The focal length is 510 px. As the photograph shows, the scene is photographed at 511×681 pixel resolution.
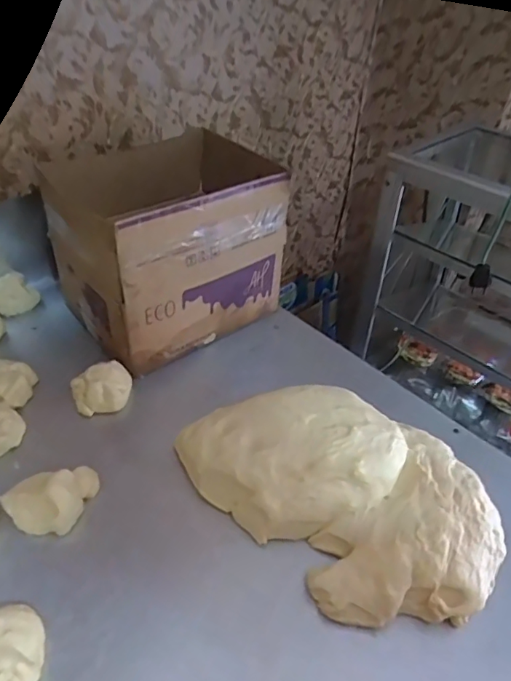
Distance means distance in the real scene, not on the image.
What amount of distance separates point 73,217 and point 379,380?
563 millimetres

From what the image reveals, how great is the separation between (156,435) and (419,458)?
0.40 metres

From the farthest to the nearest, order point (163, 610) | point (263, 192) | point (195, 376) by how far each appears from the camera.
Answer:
point (195, 376) > point (263, 192) > point (163, 610)

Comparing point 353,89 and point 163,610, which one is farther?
point 353,89

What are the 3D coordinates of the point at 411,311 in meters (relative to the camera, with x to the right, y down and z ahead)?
(0.439, -0.081, 1.427)

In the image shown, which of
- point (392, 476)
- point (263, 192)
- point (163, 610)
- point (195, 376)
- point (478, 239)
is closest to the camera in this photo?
point (163, 610)

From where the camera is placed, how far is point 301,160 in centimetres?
140.6

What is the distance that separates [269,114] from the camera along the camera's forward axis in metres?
1.24

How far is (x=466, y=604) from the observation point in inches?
22.10

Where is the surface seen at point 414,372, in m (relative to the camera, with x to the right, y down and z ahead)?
(0.426, 0.087, 1.358)

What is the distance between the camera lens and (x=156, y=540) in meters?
0.66

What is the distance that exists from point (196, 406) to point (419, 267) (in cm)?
76.3

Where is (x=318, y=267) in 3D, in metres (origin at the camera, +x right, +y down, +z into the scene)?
(0.216, -0.252, 1.744)

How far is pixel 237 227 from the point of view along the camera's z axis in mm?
820

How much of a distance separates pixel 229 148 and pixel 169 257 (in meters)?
0.30

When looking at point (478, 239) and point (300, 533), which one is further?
point (478, 239)

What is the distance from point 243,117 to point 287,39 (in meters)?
0.19

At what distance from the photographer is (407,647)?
576 mm

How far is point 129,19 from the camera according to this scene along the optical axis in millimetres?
906

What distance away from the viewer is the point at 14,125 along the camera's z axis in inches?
34.10

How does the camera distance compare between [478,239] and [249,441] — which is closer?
[249,441]

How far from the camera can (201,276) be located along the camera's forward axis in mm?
824

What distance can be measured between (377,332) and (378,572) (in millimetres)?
838
